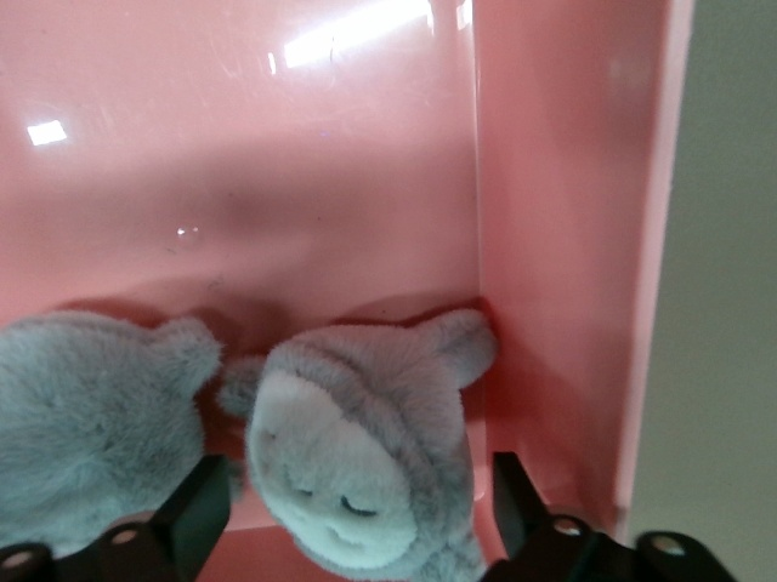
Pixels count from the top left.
Prompt: Gripper-frame vertical error to the plush toy near x=357, y=449? Answer in a sentence.
Response: In gripper coordinates, the vertical delta from the gripper's pointing axis to the plush toy near x=357, y=449 is 0.6 inches up.

